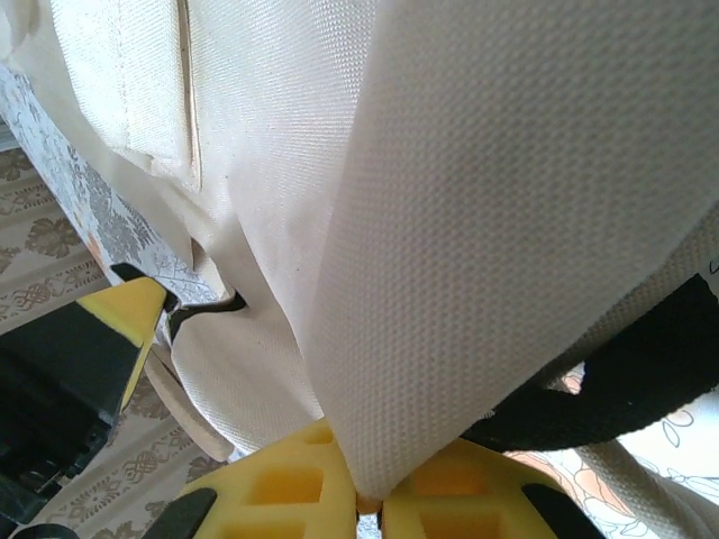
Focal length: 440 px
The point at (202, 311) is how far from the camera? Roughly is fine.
Approximately 21 cm.
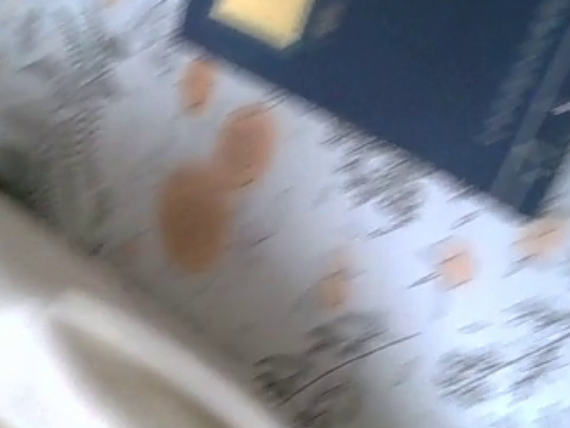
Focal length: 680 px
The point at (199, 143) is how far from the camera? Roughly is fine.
Approximately 28 cm.
